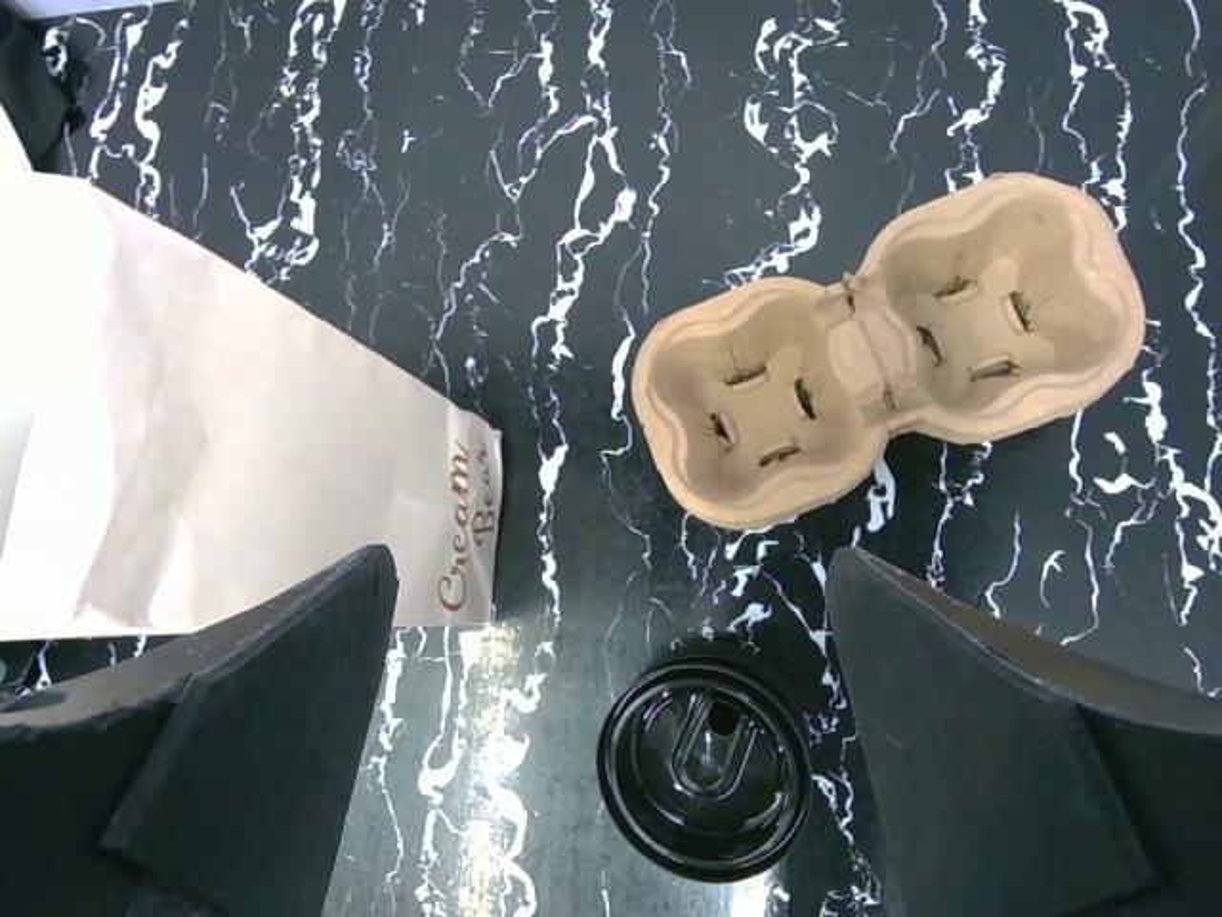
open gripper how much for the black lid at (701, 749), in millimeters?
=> Just about 88 millimeters.
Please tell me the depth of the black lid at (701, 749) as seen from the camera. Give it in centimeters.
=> The depth is 32.0 centimeters.
